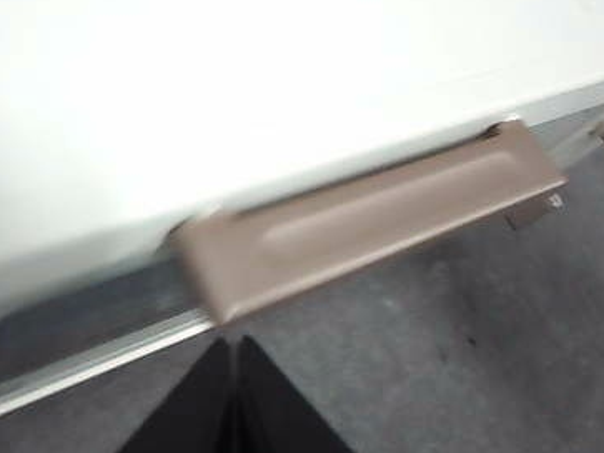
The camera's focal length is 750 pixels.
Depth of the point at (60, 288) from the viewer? about 7.4 inches
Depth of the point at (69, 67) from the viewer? about 6.9 inches
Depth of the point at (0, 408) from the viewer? about 11.8 inches
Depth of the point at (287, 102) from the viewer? about 7.8 inches
